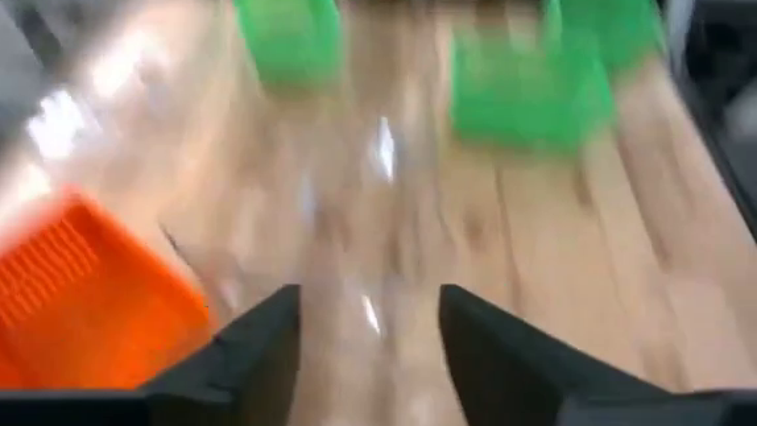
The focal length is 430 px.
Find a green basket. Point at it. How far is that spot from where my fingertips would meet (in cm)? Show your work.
Where the fingertips would meet: pixel (377, 306), depth ≈ 11.0 cm
Green basket: pixel (289, 19), depth ≈ 52.6 cm
Ahead = object depth − fingertip depth = 52.6 − 11.0 = 41.6 cm
Right of the fingertips ≈ -7.0 cm
Down from the fingertips ≈ -28.2 cm
Distance = √(ahead² + right² + down²) = √(41.6² + (-7.0)² + (-28.2)²) = 50.7 cm
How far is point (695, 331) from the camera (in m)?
0.34
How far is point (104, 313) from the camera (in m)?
0.33
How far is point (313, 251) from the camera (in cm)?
37.9
